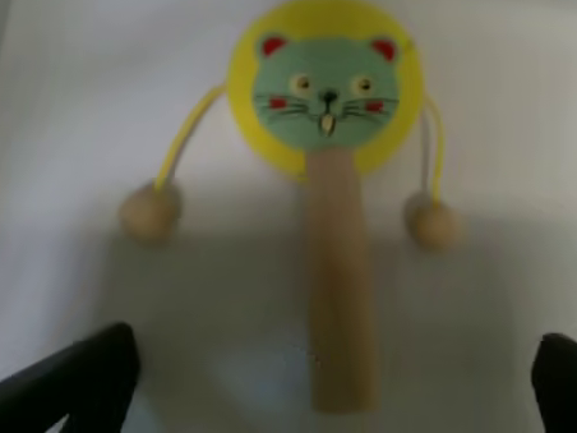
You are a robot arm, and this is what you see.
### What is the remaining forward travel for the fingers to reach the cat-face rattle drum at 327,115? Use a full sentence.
Only counting the approach direction, the cat-face rattle drum at 327,115 is forward of the fingertip plane by 31 millimeters.

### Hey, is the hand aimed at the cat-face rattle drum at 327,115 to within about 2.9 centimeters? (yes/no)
no

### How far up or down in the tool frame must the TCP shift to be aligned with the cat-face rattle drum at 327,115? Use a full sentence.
For the arm to point straight at the cat-face rattle drum at 327,115, its up/down shift in the tool frame is 44 millimeters up.

